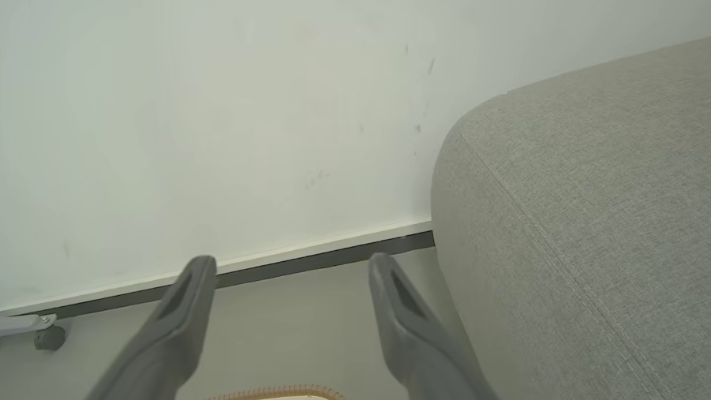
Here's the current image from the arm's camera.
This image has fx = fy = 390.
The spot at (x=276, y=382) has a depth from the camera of 57.4 cm.
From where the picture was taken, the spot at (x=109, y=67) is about 56.7 cm away.
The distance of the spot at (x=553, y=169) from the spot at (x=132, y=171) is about 65.3 cm.
